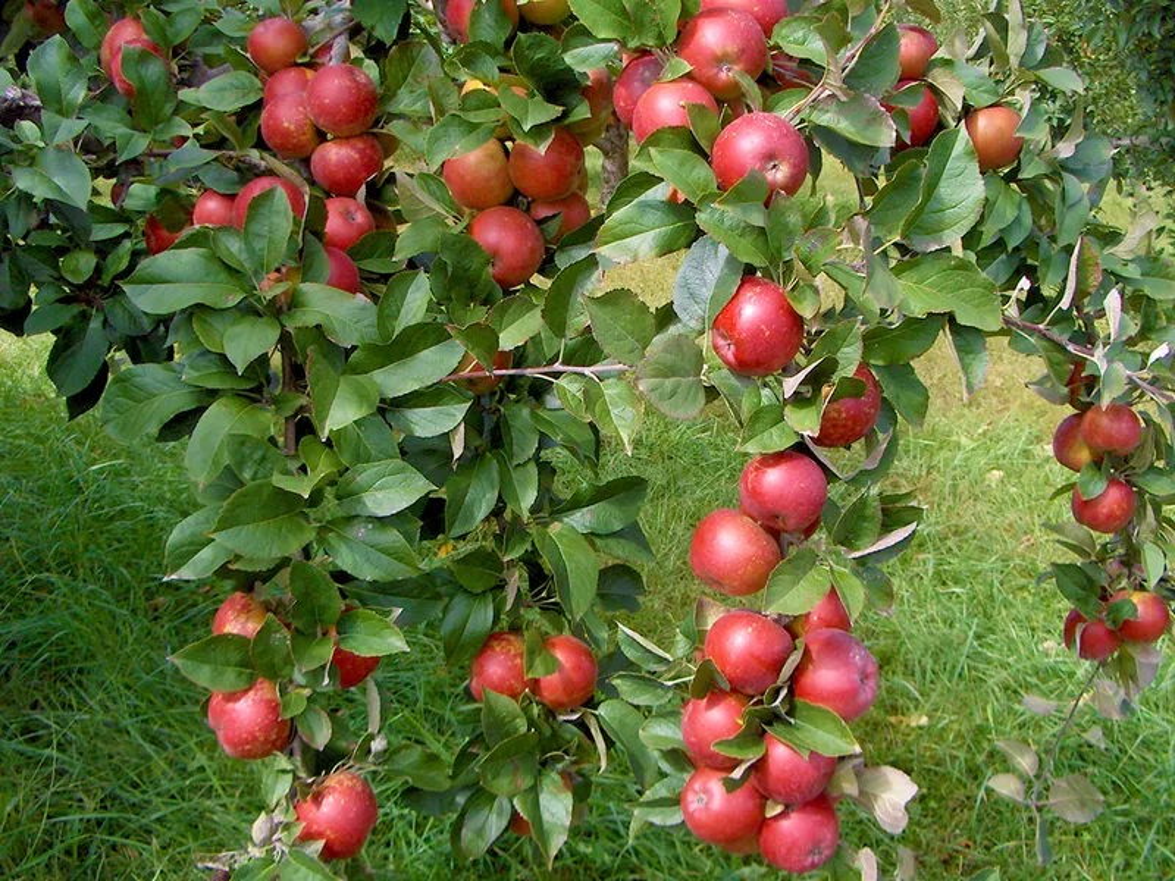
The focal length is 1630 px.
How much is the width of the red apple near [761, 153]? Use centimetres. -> 6.7
